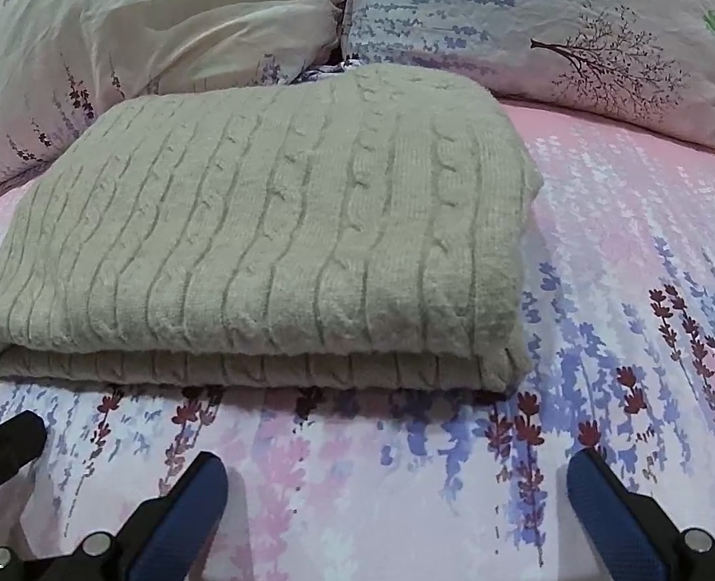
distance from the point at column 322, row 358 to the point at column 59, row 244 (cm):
11.9
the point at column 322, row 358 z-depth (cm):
11.6
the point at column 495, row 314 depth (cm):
8.9
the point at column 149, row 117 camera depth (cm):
19.2
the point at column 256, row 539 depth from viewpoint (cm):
9.3
